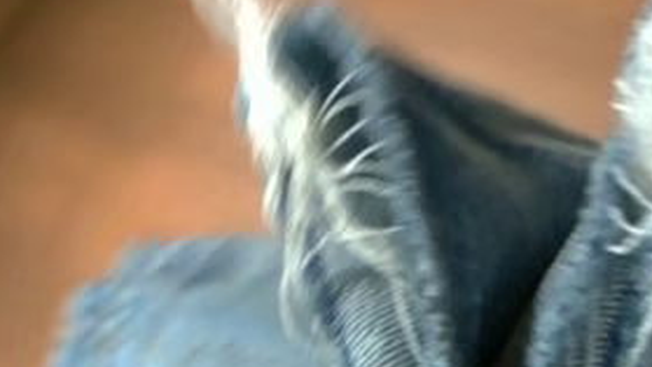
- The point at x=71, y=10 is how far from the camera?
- Maybe 863 mm.
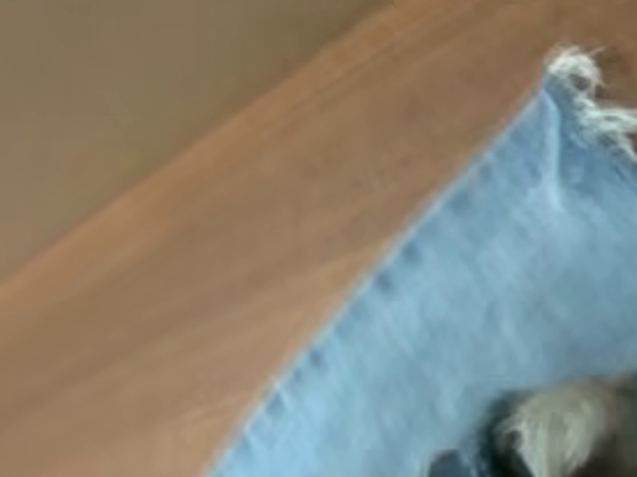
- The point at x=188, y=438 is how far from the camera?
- Maybe 352 mm.
